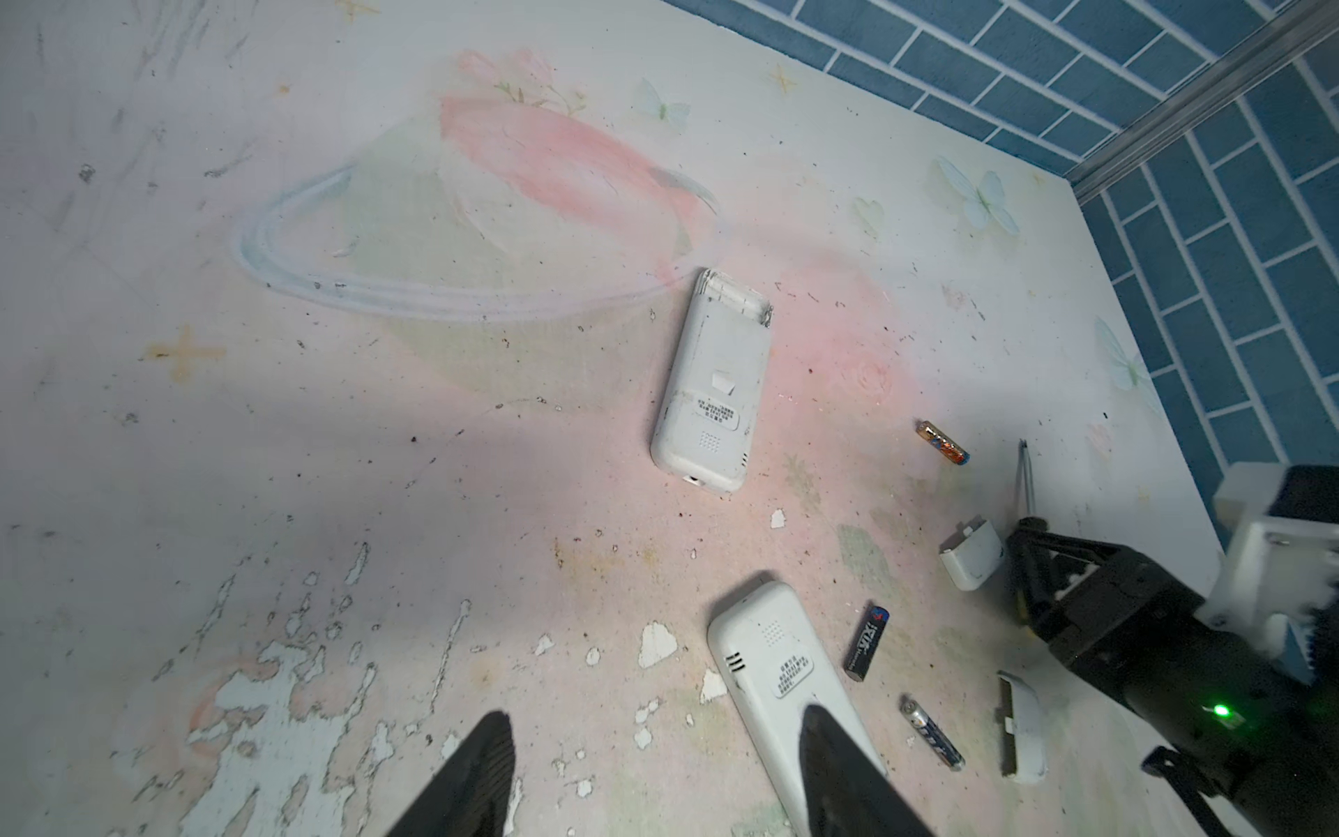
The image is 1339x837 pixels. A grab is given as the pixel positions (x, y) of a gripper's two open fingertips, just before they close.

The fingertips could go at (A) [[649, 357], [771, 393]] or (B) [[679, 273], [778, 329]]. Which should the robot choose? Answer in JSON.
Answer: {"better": "A", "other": "off_balance"}

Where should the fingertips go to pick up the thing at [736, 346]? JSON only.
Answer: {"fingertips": [[658, 345], [766, 400]]}

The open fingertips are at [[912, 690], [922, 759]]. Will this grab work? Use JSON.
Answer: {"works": false, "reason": "slips"}

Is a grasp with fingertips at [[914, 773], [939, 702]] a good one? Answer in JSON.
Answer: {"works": true}

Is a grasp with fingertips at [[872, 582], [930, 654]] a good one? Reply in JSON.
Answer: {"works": false, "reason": "misses"}

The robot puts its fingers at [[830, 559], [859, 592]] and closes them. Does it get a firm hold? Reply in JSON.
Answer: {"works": false, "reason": "misses"}

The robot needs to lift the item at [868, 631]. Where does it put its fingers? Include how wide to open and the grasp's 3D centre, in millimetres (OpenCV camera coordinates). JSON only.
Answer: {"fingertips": [[840, 618], [884, 663]], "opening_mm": 37, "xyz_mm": [123, 100, 274]}

